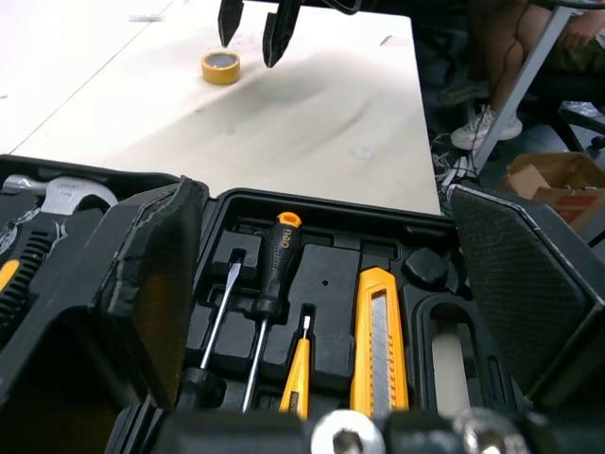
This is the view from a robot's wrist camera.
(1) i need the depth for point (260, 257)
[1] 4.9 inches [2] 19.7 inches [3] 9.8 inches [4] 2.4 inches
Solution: 3
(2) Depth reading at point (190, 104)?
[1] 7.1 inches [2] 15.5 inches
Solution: 2
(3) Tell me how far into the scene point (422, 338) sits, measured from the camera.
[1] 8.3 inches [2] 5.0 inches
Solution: 1
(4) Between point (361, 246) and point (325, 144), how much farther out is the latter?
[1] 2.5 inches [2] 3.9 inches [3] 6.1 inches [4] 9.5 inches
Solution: 2
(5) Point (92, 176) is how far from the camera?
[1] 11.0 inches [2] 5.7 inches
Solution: 1
